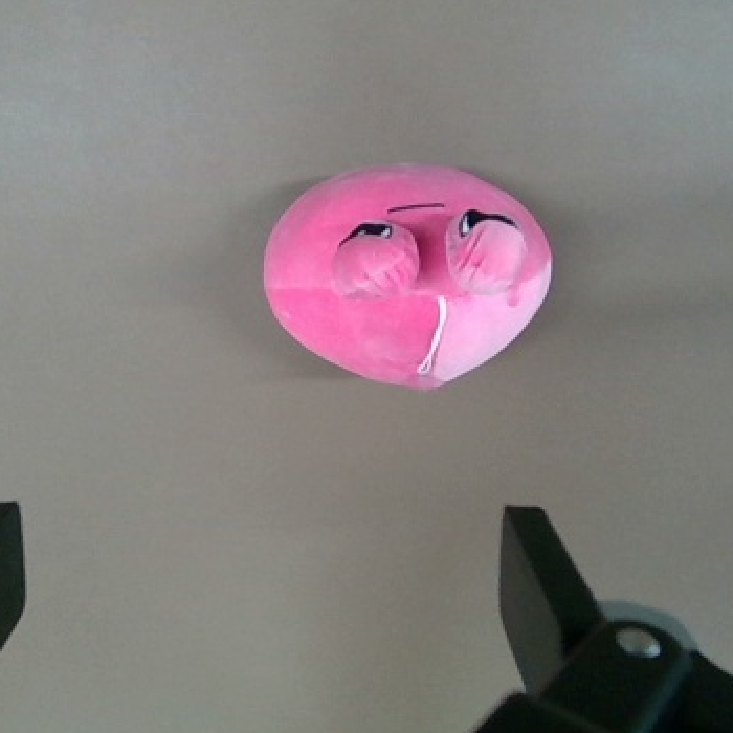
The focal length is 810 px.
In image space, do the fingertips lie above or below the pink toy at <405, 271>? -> Below
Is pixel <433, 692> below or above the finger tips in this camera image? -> Below
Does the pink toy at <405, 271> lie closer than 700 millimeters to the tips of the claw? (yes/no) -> Yes
